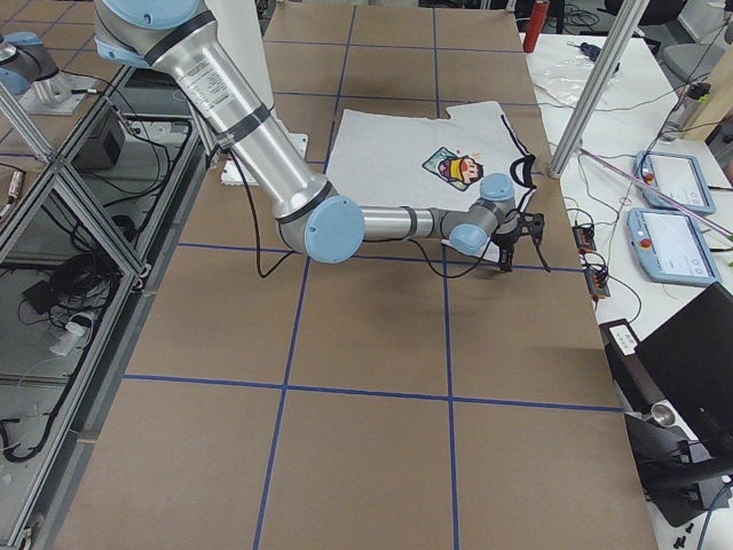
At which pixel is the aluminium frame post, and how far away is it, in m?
(628, 17), 1.011 m
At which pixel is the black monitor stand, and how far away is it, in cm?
(672, 464), 97.8 cm
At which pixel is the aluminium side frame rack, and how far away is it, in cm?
(84, 215), 173.3 cm
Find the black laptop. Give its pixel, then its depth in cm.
(687, 360), 87.8 cm
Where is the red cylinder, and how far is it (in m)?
(538, 17), 1.979 m
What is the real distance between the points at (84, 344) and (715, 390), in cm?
218.8
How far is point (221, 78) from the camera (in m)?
0.599
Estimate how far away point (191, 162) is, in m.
2.675
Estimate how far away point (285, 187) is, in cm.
68.6
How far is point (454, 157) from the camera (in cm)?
149.5
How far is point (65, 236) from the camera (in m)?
2.196
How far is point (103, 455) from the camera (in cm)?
93.4
